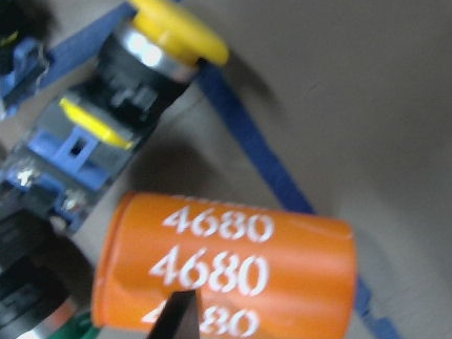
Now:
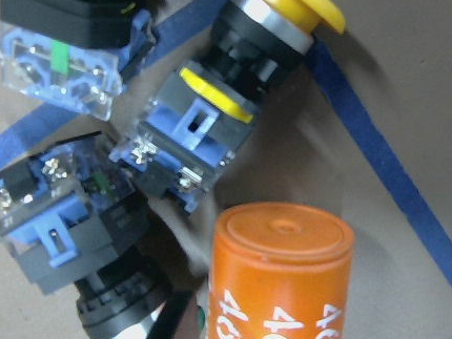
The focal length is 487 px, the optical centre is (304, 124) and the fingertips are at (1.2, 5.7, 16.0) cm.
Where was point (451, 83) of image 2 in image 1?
[340, 107]
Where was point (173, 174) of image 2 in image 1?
[57, 196]
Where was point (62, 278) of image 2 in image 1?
out of view
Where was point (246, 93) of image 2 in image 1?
[127, 121]
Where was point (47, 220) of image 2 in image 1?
out of view
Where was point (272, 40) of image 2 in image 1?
[151, 72]
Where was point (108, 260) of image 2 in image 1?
out of view
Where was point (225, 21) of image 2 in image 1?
[106, 53]
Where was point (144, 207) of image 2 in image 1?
[35, 222]
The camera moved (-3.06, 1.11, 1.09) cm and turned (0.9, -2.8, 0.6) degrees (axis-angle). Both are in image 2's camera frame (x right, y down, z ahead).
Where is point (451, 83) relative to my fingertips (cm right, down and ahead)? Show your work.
Same point in image 1: (340, 107)
Lens distortion: small
Corrected for the turn = (340, 107) rotated by (-0.9, 2.8, -0.6) degrees = (364, 114)
Disparity in x = 364 - 451 = -87 px
Pixels from centre = 364 - 304 = 60 px
Depth = (focal length · move right - pixels from centre · move ahead) / disparity = (487 · (-3.06) - 60 · 1.09) / (-87) = (-1490.22 - 65.4) / (-87) = -1555.62 / (-87) = 17.9 cm
Right of the camera = (x - centre x) · depth / focal length = (451 - 304) · 17.9 / 487 = 5.4 cm
Down from the camera = (y - centre y) · depth / focal length = (83 - 124) · 17.9 / 487 = -1.5 cm
From the fingertips = (right, down, depth) - fingertips = (5.4, -1.5, 17.9) - (1.2, 5.7, 16.0) = (4.2, -7.2, 1.9) cm
If I closed now, would that point be between the fingertips? no
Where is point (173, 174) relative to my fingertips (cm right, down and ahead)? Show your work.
Same point in image 1: (57, 196)
Lens distortion: small
Corrected for the turn = (57, 196) rotated by (-0.9, 2.8, -0.6) degrees = (86, 204)
Disparity in x = 86 - 173 = -87 px
Pixels from centre = 86 - 304 = -218 px
Depth = (focal length · move right - pixels from centre · move ahead) / disparity = (487 · (-3.06) - (-218) · 1.09) / (-87) = (-1490.22 - (-237.62)) / (-87) = -1252.6 / (-87) = 14.4 cm
Right of the camera = (x - centre x) · depth / focal length = (173 - 304) · 14.4 / 487 = -3.9 cm
Down from the camera = (y - centre y) · depth / focal length = (174 - 124) · 14.4 / 487 = 1.5 cm
From the fingertips = (right, down, depth) - fingertips = (-3.9, 1.5, 14.4) - (1.2, 5.7, 16.0) = (-5.1, -4.2, -1.6) cm
If I closed now, would that point be between the fingertips? no
